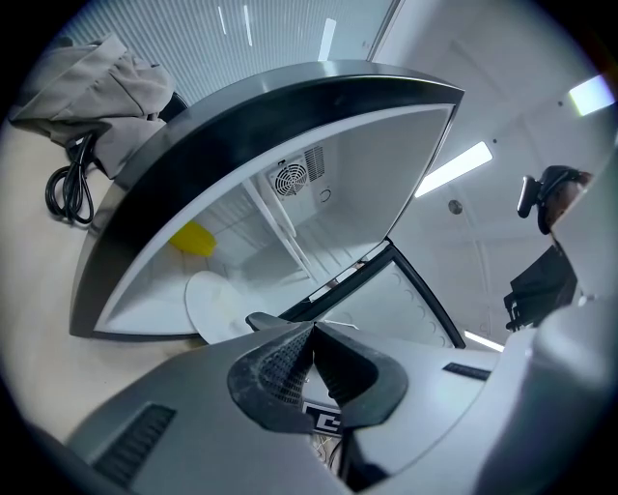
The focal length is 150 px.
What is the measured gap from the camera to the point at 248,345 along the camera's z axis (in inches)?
2.72

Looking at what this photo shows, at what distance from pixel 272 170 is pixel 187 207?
0.255 metres

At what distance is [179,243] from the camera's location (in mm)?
185

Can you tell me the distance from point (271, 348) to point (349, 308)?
331mm

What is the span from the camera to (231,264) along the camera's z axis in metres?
0.360

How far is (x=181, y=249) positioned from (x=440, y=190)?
265.2 centimetres

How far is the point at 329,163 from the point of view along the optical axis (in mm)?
334

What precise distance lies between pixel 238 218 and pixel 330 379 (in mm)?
332

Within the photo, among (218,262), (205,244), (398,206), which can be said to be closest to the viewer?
(205,244)

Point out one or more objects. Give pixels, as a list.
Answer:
- coiled black cable (67, 188)

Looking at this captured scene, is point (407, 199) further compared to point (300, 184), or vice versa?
point (300, 184)

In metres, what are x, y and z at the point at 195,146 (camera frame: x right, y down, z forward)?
(-0.041, -0.036, 0.037)

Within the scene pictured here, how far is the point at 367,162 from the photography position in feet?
0.863

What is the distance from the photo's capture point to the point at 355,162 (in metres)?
0.291

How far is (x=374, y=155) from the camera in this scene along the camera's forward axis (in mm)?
234

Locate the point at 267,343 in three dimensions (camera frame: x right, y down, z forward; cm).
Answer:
(-2.4, 5.4, 7.2)

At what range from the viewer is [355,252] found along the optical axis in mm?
402

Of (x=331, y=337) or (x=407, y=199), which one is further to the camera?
(x=407, y=199)
